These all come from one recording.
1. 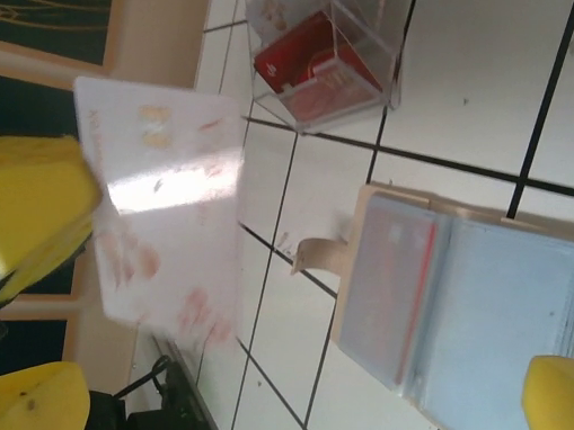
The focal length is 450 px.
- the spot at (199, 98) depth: 0.12 meters
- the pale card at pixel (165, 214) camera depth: 0.14 meters
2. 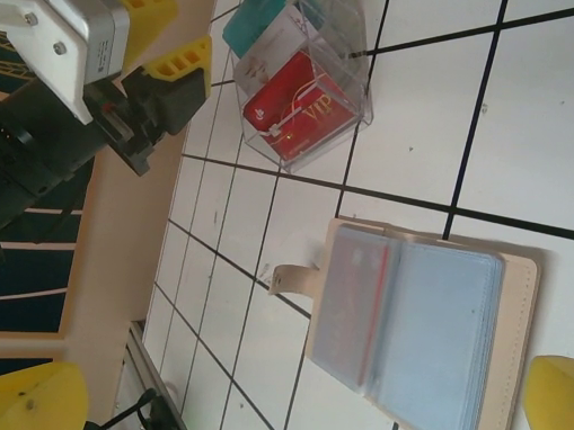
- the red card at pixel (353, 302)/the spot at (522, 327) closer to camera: the spot at (522, 327)
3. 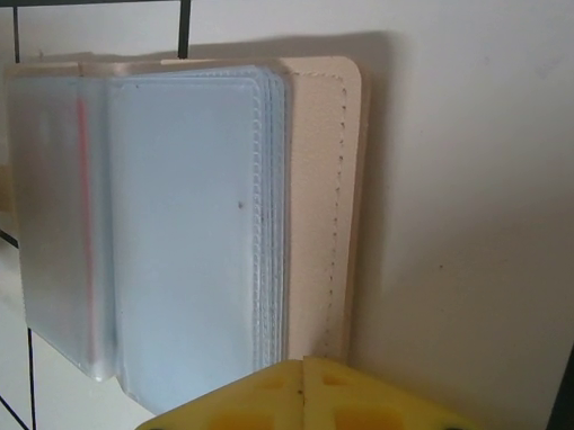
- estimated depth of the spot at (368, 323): 0.09 meters
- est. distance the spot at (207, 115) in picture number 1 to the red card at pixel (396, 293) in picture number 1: 0.15 meters
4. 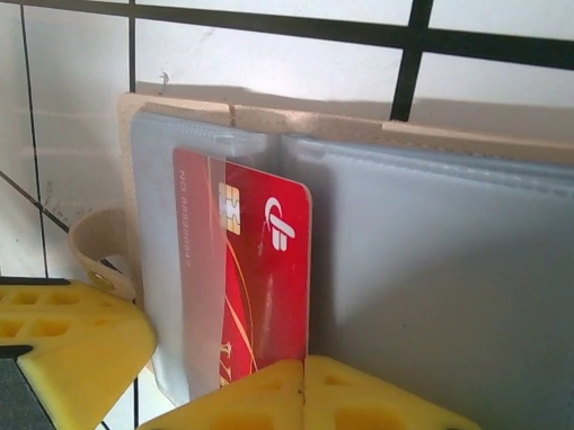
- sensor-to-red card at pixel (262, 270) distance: 0.10 meters
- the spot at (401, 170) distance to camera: 0.08 meters
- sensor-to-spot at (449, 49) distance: 0.07 meters
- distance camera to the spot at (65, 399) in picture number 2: 0.09 meters
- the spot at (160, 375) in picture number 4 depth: 0.16 meters
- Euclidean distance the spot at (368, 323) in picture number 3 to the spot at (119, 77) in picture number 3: 0.09 meters
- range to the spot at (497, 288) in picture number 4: 0.07 meters
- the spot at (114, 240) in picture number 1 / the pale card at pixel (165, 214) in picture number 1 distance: 0.02 meters
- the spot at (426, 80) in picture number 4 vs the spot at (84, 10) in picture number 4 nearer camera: the spot at (426, 80) in picture number 4
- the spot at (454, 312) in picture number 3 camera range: 0.08 meters
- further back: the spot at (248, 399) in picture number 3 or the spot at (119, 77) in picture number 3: the spot at (119, 77) in picture number 3
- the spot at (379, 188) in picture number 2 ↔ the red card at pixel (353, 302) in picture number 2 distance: 0.08 meters
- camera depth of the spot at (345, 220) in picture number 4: 0.08 meters
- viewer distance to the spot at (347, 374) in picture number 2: 0.27 meters
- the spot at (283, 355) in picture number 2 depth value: 0.35 meters
